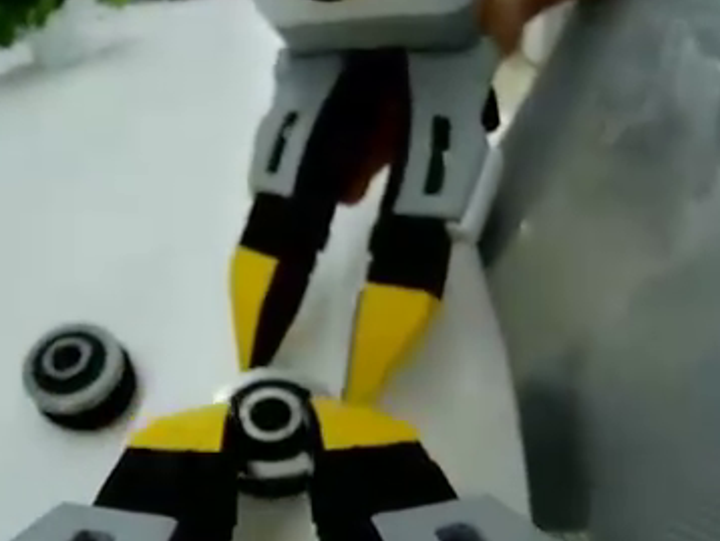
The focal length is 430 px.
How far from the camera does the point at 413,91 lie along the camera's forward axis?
0.436 feet

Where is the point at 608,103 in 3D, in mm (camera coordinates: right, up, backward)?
(141, 81, -192)

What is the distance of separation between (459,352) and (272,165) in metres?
0.108

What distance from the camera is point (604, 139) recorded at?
0.643 ft

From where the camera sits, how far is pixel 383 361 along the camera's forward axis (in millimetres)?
130

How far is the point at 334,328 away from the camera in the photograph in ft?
0.595

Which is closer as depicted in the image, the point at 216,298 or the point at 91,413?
the point at 91,413

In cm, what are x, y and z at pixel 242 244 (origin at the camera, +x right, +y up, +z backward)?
(-4.2, 0.9, -15.1)

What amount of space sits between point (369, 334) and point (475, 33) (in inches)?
4.02

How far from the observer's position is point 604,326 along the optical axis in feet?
0.579

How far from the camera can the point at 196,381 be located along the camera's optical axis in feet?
0.500

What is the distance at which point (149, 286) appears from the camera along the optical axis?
0.614 ft

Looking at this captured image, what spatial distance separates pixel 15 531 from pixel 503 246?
27.4 centimetres

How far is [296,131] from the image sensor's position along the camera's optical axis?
0.149 meters

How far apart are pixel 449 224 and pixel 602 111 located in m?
0.145

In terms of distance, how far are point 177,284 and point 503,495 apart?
6.60 inches

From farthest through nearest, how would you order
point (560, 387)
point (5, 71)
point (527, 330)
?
1. point (5, 71)
2. point (527, 330)
3. point (560, 387)

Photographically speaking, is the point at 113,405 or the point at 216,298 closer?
the point at 113,405

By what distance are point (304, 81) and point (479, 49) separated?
6.7cm

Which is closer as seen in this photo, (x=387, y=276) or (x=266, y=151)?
(x=387, y=276)

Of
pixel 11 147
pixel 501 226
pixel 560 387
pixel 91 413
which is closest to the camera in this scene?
pixel 91 413

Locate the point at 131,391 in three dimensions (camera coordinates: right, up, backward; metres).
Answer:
(-0.082, -0.048, -0.140)

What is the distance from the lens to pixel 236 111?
36.5 cm
